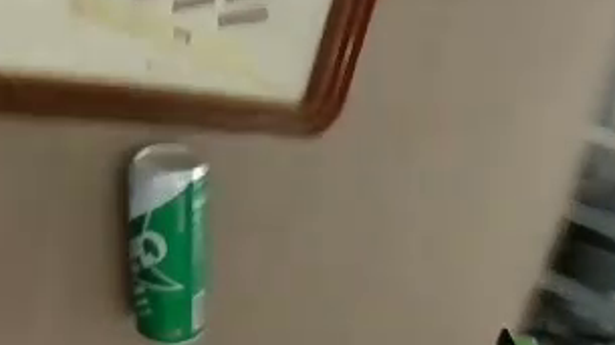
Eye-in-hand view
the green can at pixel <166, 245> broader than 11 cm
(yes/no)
no
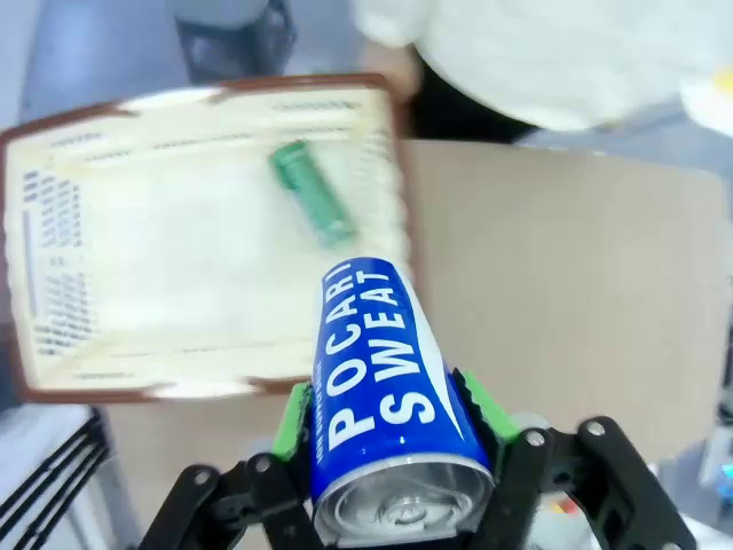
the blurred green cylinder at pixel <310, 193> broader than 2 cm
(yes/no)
yes
